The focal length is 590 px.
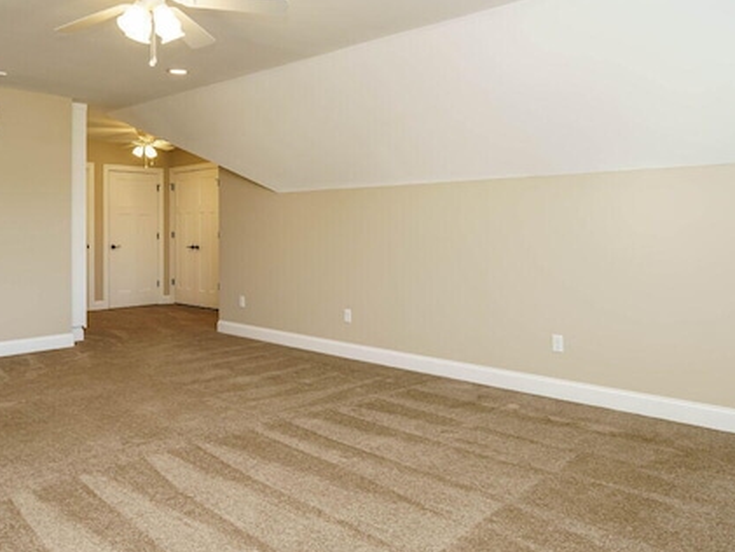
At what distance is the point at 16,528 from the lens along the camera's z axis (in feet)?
7.95

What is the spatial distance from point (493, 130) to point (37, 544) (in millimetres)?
3663

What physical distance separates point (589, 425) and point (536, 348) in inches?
31.6

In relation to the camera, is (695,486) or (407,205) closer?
(695,486)

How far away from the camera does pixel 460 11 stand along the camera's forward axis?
11.7 ft

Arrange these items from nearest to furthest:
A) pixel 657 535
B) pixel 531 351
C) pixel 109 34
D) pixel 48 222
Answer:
pixel 657 535 < pixel 109 34 < pixel 531 351 < pixel 48 222

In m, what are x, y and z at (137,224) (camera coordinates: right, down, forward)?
(-3.74, -0.84, 9.23)

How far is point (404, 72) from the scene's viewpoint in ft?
13.8

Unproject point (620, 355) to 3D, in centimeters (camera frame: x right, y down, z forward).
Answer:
(171, 52, 430)

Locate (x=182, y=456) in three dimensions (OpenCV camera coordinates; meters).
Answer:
(-1.02, 0.98, 3.26)

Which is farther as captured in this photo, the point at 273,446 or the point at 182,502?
the point at 273,446

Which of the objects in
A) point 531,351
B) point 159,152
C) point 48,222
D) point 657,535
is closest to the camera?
point 657,535

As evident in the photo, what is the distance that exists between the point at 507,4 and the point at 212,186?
252 inches

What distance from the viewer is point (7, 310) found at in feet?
18.3

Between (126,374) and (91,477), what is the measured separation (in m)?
2.18

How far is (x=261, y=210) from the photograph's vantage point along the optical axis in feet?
21.7

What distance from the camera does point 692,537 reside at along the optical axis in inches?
104

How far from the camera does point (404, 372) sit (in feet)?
17.4

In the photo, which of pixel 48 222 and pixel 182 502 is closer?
pixel 182 502

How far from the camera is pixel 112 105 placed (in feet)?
20.1

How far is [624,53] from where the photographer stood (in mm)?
3431

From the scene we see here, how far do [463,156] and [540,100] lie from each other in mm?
879

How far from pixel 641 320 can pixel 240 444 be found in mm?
2751
